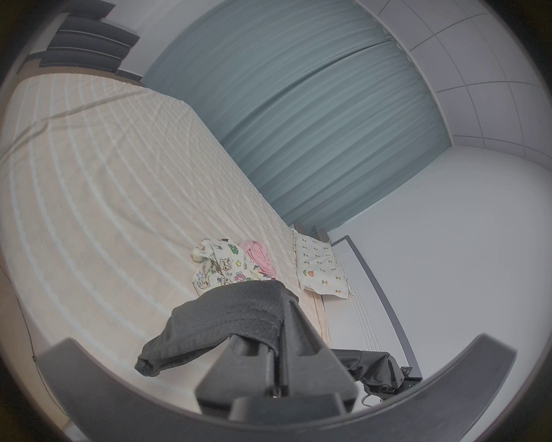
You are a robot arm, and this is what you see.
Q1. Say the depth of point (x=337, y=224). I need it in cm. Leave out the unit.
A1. 178

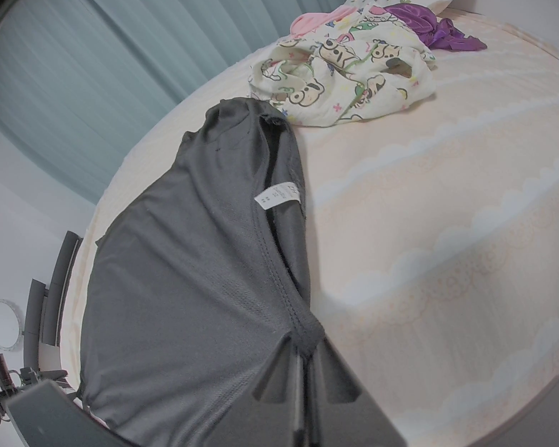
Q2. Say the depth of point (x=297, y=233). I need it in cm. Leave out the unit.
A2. 11

